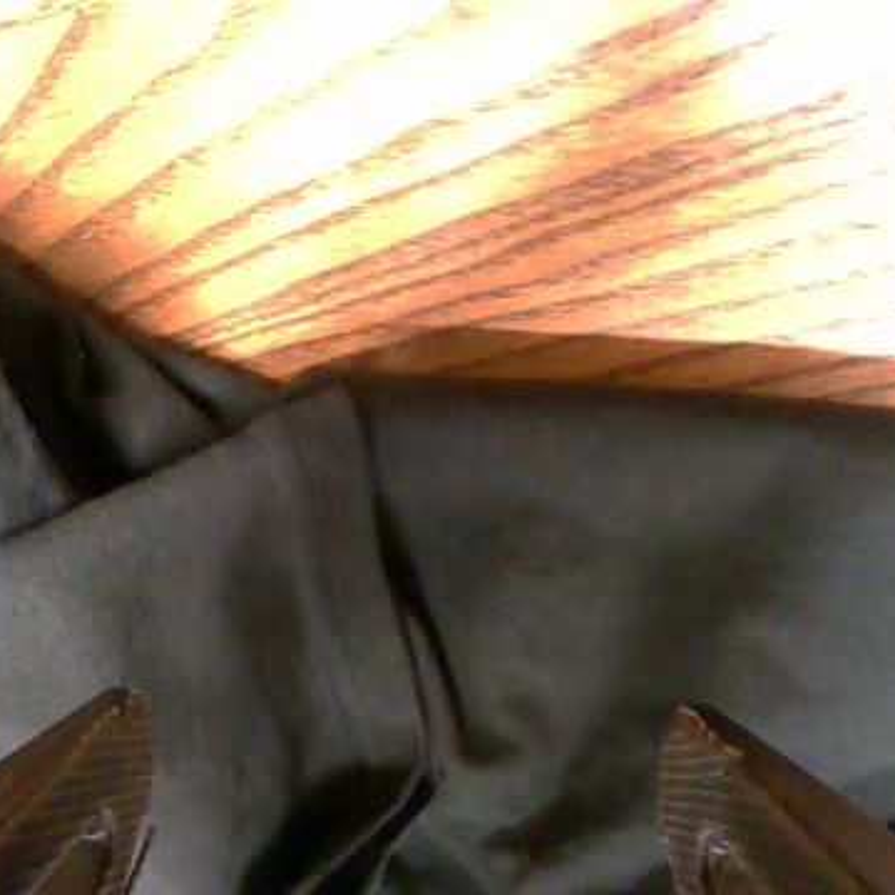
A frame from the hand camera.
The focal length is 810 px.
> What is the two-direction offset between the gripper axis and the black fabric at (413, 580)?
right 0.1 centimetres / down 2.7 centimetres
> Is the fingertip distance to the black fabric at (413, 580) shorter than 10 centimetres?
yes
